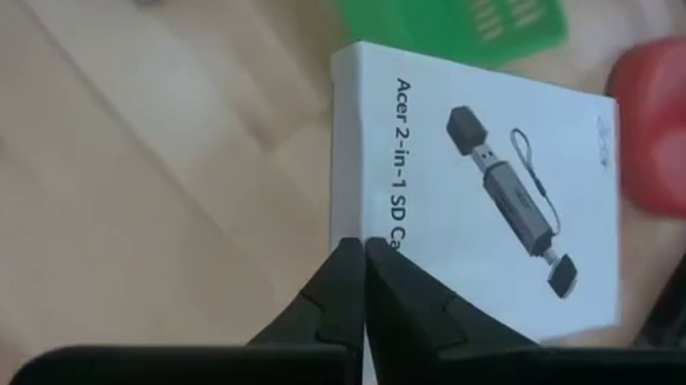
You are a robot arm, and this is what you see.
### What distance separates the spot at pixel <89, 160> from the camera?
Roughly 19.3 centimeters.

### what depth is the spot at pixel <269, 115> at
The camera is 23.2 centimeters from the spot at pixel <269, 115>.

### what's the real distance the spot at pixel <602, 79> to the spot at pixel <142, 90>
Estimated: 33.4 centimeters.

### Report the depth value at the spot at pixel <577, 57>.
I'd estimate 34.2 centimeters.

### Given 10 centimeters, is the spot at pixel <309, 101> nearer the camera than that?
no

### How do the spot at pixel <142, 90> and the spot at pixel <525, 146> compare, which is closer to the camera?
The closer one is the spot at pixel <525, 146>.

